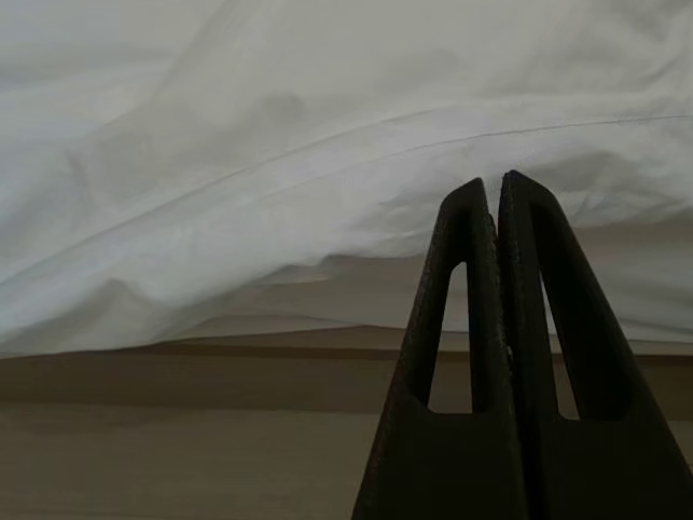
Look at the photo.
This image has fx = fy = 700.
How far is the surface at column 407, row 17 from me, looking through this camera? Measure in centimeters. 28.7 cm
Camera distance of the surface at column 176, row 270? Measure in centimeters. 31.3 cm
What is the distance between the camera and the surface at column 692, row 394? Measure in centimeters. 82.3 cm
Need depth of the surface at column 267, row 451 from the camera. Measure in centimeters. 91.5 cm
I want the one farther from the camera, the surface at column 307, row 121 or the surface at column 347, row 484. the surface at column 347, row 484
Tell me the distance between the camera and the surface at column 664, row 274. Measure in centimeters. 43.8 cm
